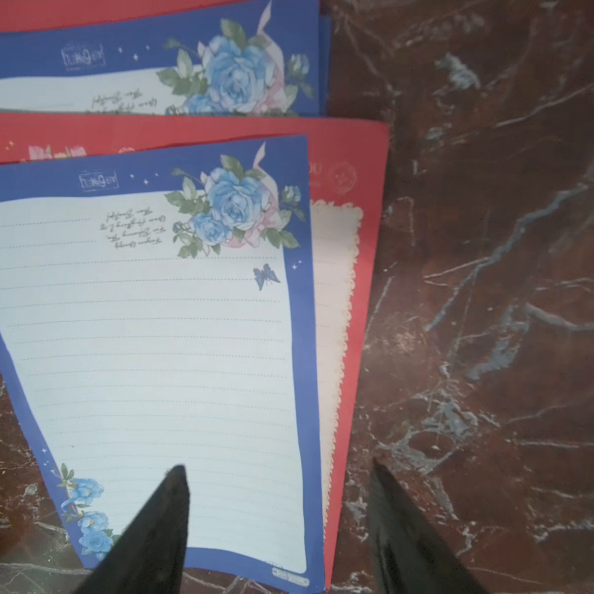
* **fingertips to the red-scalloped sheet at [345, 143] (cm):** 10.6
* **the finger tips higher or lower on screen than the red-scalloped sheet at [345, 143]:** lower
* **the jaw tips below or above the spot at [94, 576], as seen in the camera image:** above
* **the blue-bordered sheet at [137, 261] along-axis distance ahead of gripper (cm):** 8.0
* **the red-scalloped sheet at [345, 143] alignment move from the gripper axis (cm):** right: 2.4, up: 7.9
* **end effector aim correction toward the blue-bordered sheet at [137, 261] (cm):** left: 6.5, up: 3.2
